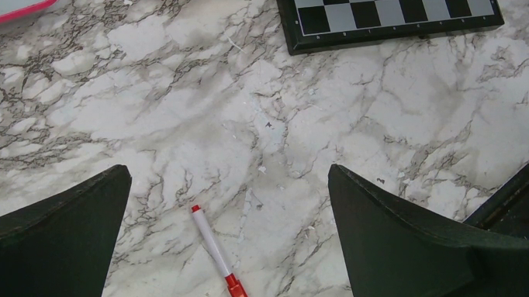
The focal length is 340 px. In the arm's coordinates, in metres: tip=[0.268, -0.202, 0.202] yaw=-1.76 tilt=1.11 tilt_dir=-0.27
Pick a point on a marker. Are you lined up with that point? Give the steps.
Marker: pixel (235, 288)
Spot straight below the gripper: (204, 192)
Offset right in the image ≈ 0.030 m
Offset up in the image ≈ -0.088 m
Image right, in the arm's axes = (cos(yaw), sin(yaw)) = (cos(-1.76), sin(-1.76)) = (-0.188, -0.982)
Image up, in the arm's axes = (-sin(yaw), cos(yaw)) = (0.982, -0.188)
Move = offset right * image right + offset up * image up = 0.030 * (-0.188, -0.982) + (-0.088) * (0.982, -0.188) = (-0.092, -0.013) m
Goal = tip + move = (0.268, -0.202) + (-0.092, -0.013) = (0.176, -0.215) m
Length of the move = sqrt((-0.092)^2 + (-0.013)^2) = 0.093 m
Lined up (within 0.02 m)? 0.093 >= 0.02, so no
